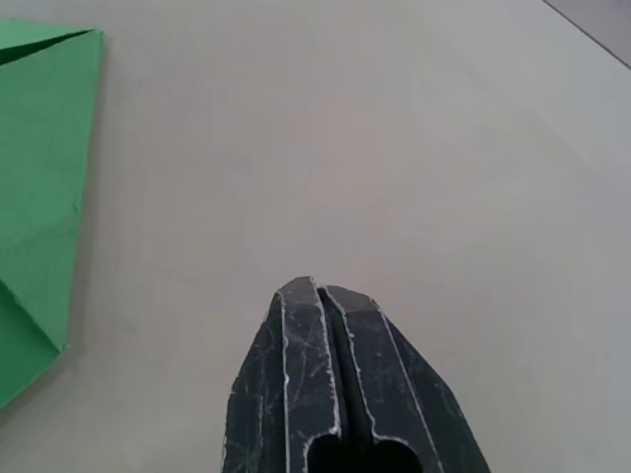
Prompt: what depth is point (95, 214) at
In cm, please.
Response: About 13.3 centimeters

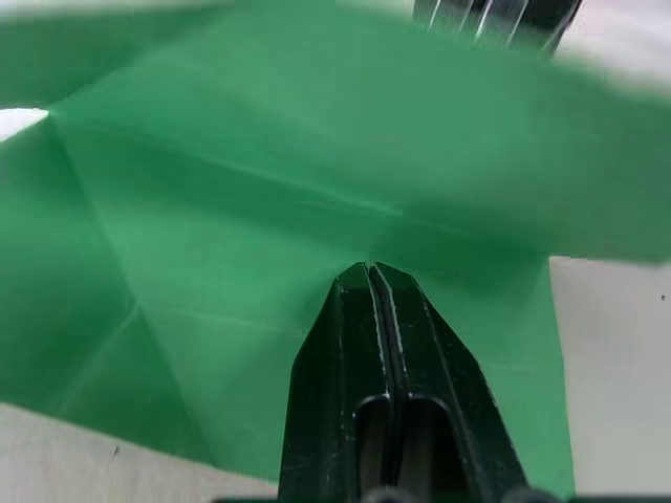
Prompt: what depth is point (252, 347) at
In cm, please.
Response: About 9.4 centimeters

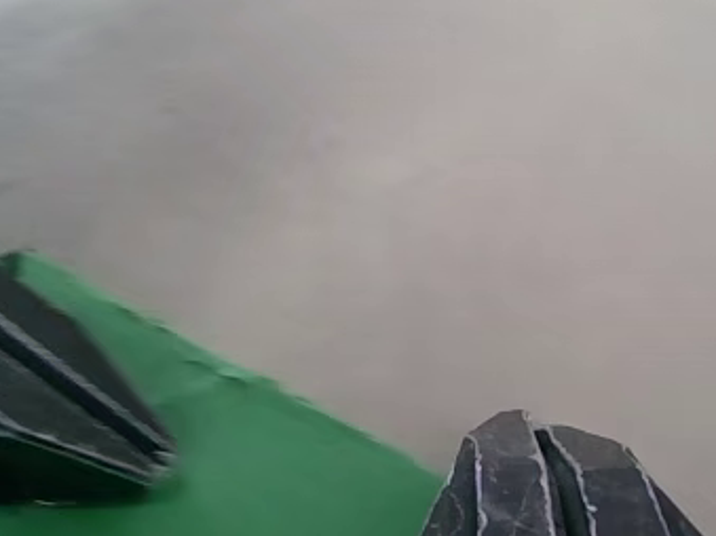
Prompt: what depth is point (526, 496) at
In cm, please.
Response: About 7.0 centimeters

